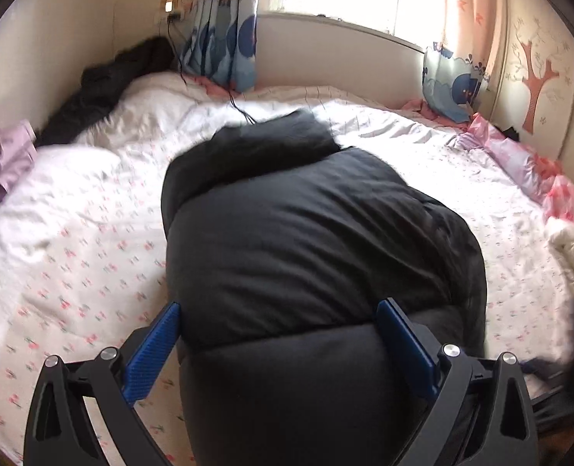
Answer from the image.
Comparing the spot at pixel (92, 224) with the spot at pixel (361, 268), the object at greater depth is the spot at pixel (92, 224).
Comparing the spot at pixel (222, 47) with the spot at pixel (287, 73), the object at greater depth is the spot at pixel (287, 73).
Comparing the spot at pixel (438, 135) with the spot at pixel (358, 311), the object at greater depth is the spot at pixel (438, 135).
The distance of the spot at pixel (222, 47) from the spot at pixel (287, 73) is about 31 centimeters.
